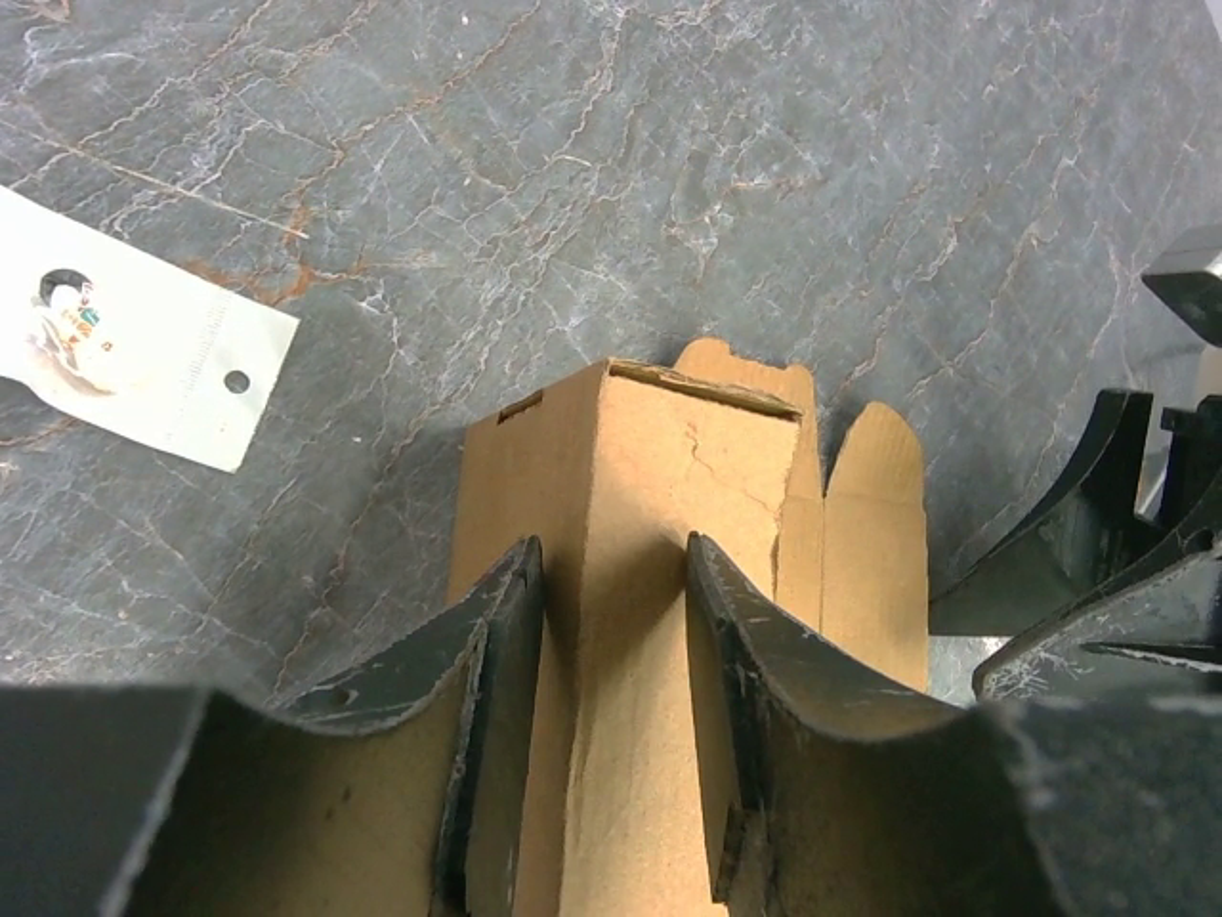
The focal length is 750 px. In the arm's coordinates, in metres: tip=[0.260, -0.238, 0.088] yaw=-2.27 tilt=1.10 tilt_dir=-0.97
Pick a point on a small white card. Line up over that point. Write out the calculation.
Small white card: pixel (134, 344)
Spot straight below the gripper: (611, 558)
Offset right in the picture ~ -0.092 m
Offset up in the picture ~ 0.052 m
Picture right, in the arm's axes = (cos(yaw), sin(yaw)) = (cos(-2.27), sin(-2.27)) = (-0.644, -0.765)
Picture up, in the arm's axes = (-sin(yaw), cos(yaw)) = (0.765, -0.644)
Move = offset right * picture right + offset up * picture up = -0.092 * (-0.644, -0.765) + 0.052 * (0.765, -0.644) = (0.099, 0.037) m
Target = tip + move = (0.260, -0.238) + (0.099, 0.037) = (0.359, -0.201) m
Length of the move = sqrt(0.099**2 + 0.037**2) = 0.106 m
Lined up before moving (within 0.02 m)? 0.106 >= 0.02, so no
